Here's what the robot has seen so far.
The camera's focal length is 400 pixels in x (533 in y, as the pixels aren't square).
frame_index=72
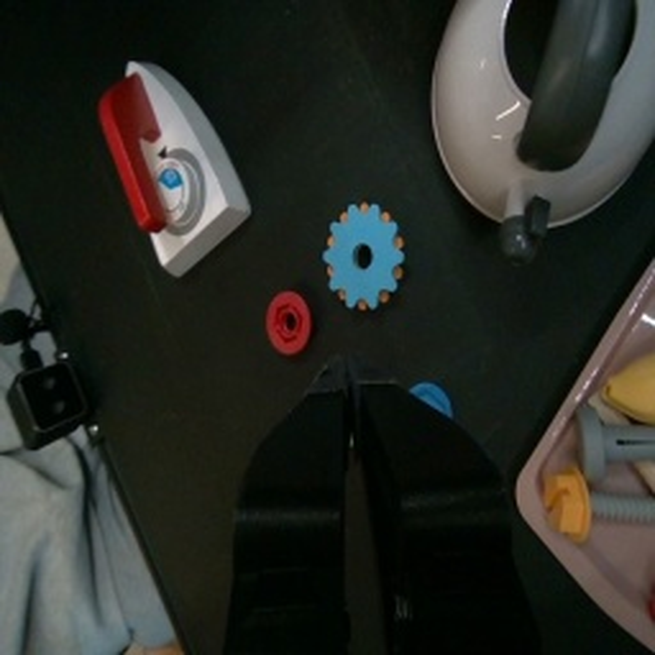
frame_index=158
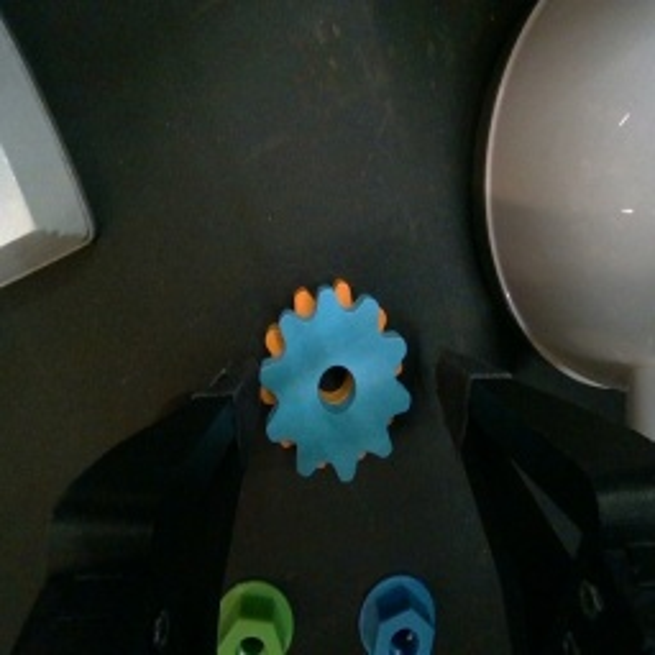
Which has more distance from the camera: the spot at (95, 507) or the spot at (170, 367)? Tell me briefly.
The spot at (170, 367), by depth.

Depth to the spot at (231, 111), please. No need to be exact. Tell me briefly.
14 cm or so.

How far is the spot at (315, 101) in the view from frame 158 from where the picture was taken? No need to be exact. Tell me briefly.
About 15 cm.

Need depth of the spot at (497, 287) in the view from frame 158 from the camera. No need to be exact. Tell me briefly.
Somewhere near 15 cm.

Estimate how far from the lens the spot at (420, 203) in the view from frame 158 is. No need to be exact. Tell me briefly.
Roughly 15 cm.

